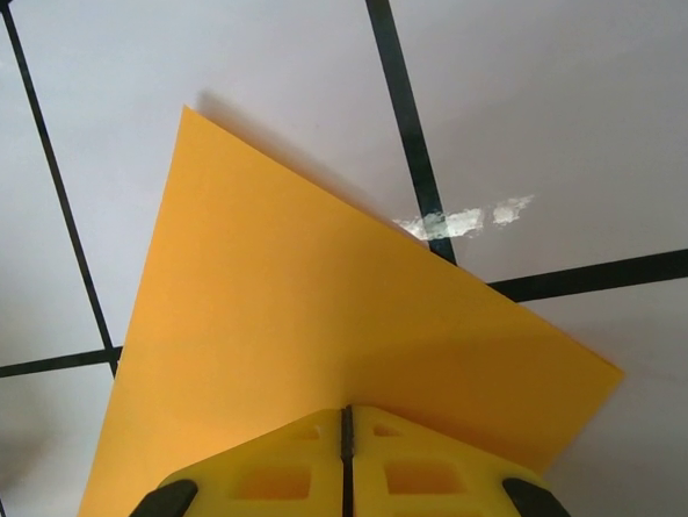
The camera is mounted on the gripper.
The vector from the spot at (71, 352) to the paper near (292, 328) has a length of 0.084 meters.
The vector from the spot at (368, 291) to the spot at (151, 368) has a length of 0.069 meters.
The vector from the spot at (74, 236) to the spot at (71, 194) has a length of 0.012 meters.
